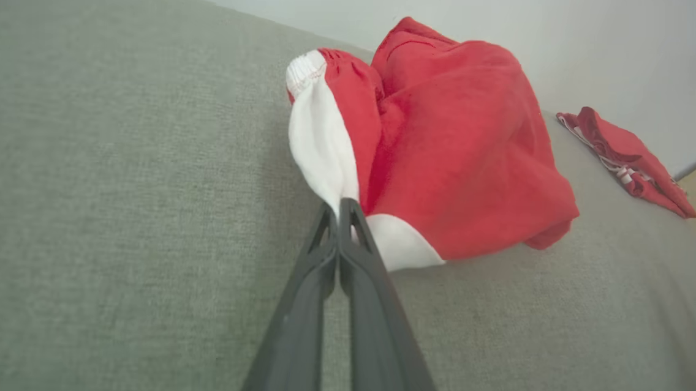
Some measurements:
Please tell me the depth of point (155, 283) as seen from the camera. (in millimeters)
121 mm
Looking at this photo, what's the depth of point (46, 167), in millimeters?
128 mm
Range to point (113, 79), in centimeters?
17.4 cm
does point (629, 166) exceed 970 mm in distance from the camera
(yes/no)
no
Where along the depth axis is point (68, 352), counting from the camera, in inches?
3.9 in
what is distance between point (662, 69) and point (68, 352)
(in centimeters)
109.6 cm
